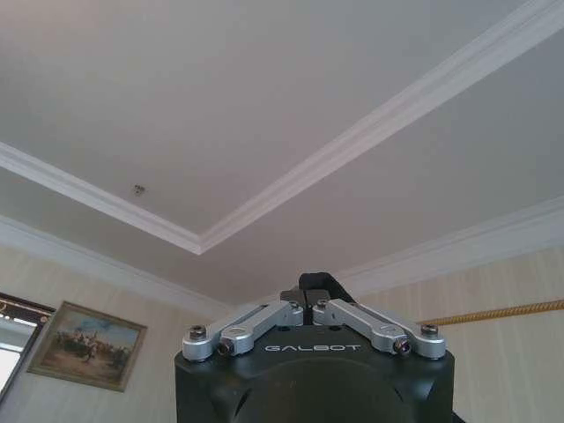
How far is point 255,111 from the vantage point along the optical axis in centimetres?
179.5

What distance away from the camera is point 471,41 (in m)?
1.369

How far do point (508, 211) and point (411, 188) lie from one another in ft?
1.878

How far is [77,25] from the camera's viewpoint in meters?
1.529

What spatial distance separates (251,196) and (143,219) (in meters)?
1.004

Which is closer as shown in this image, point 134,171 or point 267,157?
point 267,157

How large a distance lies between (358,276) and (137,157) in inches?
72.93

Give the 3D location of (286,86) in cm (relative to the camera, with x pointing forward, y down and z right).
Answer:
(164.9, -61.3, 2.0)

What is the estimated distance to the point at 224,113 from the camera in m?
1.835

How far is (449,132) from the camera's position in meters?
1.566

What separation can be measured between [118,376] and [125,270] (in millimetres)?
995

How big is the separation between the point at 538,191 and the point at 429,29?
1.054 meters

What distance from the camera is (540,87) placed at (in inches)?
52.33

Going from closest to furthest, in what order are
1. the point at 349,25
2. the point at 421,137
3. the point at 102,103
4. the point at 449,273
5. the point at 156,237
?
1. the point at 349,25
2. the point at 421,137
3. the point at 102,103
4. the point at 449,273
5. the point at 156,237

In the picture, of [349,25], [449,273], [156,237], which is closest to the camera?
[349,25]

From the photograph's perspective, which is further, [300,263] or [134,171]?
[300,263]

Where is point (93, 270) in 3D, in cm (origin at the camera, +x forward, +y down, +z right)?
(334.5, 53.9, -183.0)

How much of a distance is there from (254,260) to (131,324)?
57.95 inches

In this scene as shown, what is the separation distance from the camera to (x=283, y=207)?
7.384 feet

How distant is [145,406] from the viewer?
3.210 m

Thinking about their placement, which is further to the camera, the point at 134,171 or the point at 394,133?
the point at 134,171

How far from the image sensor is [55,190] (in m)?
2.489

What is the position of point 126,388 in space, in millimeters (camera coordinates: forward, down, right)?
(3166, 1591, -1436)
